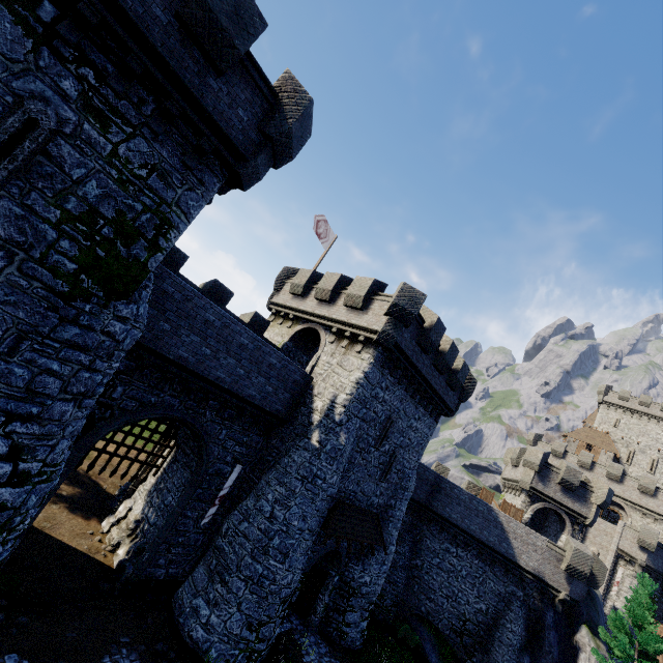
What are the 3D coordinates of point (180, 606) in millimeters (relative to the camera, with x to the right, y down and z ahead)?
(-6067, 11071, 13344)

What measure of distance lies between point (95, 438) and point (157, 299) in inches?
205

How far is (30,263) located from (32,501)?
5.51 metres

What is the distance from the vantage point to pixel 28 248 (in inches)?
277

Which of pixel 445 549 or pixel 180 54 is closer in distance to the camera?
pixel 180 54

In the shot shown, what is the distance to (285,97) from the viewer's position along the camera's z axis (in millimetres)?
9555

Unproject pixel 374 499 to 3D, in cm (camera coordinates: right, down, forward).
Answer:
(246, 963, 1897)

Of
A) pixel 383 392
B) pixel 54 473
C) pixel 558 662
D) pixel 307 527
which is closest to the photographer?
pixel 54 473

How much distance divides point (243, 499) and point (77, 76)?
1614 centimetres

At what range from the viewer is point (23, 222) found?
22.6 ft

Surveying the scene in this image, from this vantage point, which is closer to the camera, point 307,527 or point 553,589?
point 307,527

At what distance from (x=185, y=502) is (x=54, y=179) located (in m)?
12.8

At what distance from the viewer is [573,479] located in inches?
1111

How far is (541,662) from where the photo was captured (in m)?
21.4

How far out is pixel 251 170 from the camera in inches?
372

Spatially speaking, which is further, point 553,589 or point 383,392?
point 553,589

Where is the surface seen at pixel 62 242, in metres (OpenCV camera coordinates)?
(-5.99, -1.97, 7.39)

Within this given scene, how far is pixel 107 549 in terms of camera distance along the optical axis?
14828mm

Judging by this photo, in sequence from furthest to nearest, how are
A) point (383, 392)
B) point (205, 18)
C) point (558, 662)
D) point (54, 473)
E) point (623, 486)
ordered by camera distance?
point (623, 486) > point (558, 662) > point (383, 392) > point (54, 473) > point (205, 18)

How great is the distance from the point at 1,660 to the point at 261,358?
11106mm

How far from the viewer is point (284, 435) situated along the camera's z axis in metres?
16.6

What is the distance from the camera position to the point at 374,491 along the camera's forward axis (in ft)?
61.6

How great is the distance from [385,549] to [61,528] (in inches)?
625
